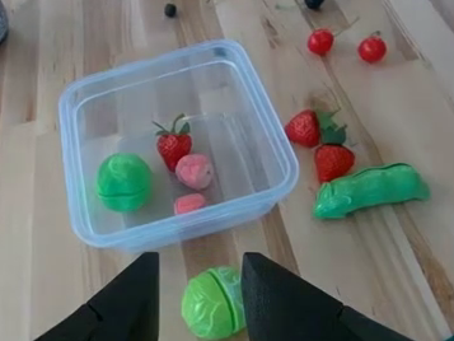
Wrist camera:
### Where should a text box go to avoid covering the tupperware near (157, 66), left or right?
right

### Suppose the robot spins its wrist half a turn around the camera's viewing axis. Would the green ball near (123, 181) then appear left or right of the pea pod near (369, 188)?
right

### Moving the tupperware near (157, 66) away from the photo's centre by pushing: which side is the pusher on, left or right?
right

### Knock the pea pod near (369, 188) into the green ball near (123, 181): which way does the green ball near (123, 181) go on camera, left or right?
left

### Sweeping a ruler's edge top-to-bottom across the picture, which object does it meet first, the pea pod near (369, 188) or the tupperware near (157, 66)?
the tupperware

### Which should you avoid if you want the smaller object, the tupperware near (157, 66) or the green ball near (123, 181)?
the tupperware

